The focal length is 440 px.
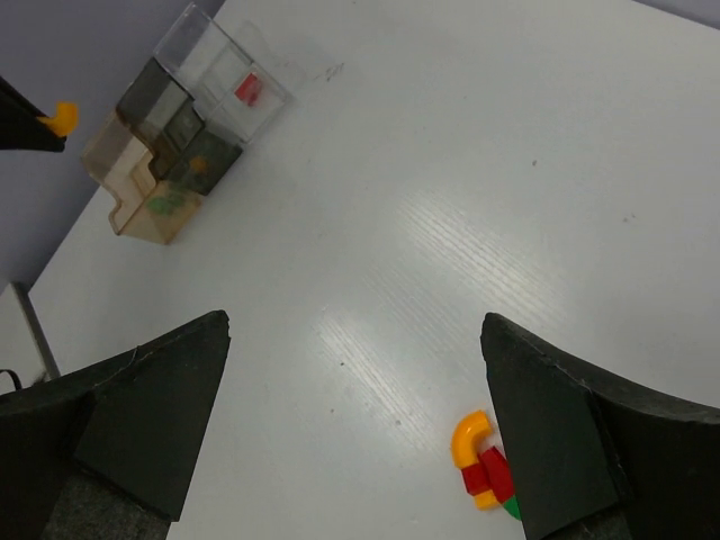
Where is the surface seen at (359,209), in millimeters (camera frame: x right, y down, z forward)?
(-9, -55, 420)

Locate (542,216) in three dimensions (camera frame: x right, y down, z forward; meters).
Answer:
(0.134, -0.039, 0.340)

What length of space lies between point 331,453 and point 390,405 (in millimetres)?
71

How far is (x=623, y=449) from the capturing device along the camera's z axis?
6.6 cm

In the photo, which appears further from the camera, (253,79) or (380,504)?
(253,79)

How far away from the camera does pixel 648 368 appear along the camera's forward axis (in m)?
0.289

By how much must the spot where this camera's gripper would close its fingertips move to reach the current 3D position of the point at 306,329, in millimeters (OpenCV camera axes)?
(-54, 40, 270)

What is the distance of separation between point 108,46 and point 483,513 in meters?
0.691

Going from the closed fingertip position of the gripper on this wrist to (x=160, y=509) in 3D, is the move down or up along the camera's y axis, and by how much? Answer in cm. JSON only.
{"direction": "down", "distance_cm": 3.8}

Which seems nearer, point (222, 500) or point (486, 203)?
point (486, 203)

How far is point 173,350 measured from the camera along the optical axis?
110 mm

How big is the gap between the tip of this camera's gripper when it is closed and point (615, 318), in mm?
235

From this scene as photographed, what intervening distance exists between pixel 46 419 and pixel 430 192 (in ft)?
1.148

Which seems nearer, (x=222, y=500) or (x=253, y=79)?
(x=222, y=500)

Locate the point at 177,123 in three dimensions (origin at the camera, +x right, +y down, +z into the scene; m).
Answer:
(-0.254, -0.191, 0.580)

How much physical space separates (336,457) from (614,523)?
336mm

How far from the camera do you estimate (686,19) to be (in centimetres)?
32.3

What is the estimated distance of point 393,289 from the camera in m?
0.386

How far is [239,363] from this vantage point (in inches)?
17.64

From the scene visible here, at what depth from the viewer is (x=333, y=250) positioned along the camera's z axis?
424 millimetres

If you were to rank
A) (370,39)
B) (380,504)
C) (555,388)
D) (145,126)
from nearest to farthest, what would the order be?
1. (555,388)
2. (380,504)
3. (370,39)
4. (145,126)

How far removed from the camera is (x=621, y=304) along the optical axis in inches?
11.96

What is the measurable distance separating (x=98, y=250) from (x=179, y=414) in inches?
23.48

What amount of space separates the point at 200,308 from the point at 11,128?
0.233 m

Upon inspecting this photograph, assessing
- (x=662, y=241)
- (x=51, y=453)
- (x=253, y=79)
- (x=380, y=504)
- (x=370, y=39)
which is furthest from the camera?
(x=253, y=79)

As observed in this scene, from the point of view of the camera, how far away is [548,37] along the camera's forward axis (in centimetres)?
36.9

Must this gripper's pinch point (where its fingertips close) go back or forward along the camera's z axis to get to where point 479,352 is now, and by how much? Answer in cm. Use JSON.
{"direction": "forward", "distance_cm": 19.2}
